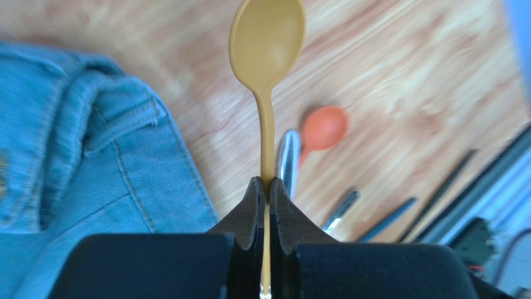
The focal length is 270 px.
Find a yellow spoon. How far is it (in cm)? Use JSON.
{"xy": [266, 38], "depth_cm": 12.0}
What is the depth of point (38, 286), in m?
0.16
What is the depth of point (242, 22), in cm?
11.1
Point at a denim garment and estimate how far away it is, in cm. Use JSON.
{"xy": [100, 175], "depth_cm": 16.7}
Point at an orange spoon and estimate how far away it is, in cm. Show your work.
Location: (325, 127)
Opposite edges: (308, 115), (327, 149)
Span in the image = √((327 - 308)² + (149 - 115)²) = 39 px
Actual span ≈ 3.4 cm
Depth = focal length × actual span / span in the image = 270 × 3.4 / 39 = 23.5 cm
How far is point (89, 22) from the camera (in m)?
0.18
